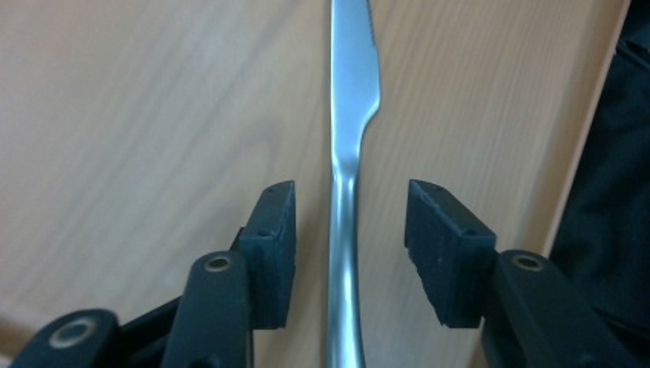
Prompt: Depth of the knife seen at (348,146) from the viewer?
Response: 14.0 cm

Prompt: Distance from the knife seen at (348,146) to the surface at (301,82)?
Response: 3.5 cm

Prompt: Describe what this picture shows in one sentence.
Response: A silver metal table knife lies on a light wood-grain surface between the two open black fingers of a gripper, with dark material at the right edge.

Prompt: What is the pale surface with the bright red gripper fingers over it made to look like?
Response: The gripper fingers are black, not red, and the surface has a light wood-grain look.

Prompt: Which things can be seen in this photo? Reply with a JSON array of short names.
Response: ["metal table knife", "light wood-grain surface", "black gripper fingers", "dark material at the right edge"]

